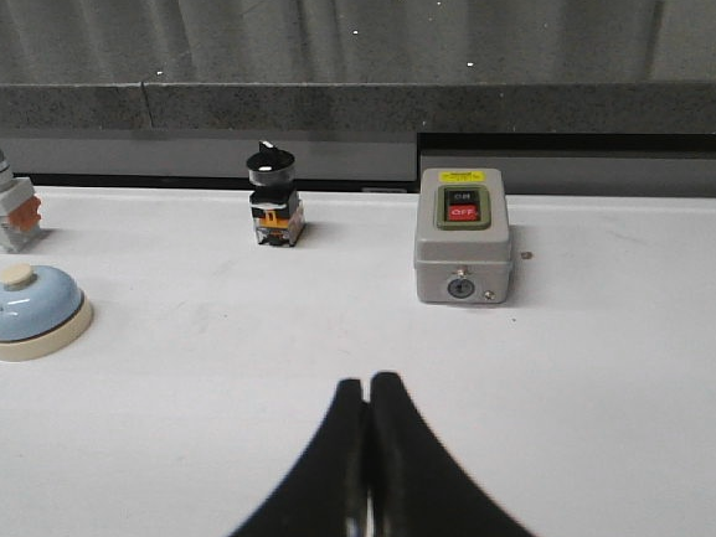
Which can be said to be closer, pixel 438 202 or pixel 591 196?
pixel 438 202

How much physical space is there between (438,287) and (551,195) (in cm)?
18.4

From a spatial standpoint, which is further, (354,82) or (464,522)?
(354,82)

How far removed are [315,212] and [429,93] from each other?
0.429 feet

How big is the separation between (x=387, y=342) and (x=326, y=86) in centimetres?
21.6

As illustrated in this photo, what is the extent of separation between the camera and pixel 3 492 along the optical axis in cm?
29.6

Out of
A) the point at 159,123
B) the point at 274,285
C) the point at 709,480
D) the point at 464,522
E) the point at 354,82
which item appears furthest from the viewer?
the point at 159,123

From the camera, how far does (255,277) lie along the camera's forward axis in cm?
43.2

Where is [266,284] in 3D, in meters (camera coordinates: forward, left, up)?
(0.423, 0.063, -0.011)

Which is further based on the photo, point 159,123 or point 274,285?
point 159,123

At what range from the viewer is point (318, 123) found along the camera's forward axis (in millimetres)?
487

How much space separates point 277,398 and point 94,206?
11.70 inches

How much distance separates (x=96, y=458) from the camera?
1.014 ft

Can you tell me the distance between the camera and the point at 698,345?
347mm

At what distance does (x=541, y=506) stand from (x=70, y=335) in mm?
287

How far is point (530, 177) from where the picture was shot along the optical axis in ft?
1.65

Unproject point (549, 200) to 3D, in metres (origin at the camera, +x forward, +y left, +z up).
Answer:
(0.493, -0.155, 0.055)

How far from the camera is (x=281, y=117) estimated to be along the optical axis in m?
0.49

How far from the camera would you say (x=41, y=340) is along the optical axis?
36.9 centimetres

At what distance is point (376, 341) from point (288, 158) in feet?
0.50

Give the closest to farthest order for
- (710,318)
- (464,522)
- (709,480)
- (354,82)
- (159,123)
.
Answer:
1. (464,522)
2. (709,480)
3. (710,318)
4. (354,82)
5. (159,123)

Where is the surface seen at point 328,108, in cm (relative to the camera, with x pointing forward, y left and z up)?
(47.8, 2.3, 12.6)

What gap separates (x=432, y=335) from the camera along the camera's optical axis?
368 millimetres
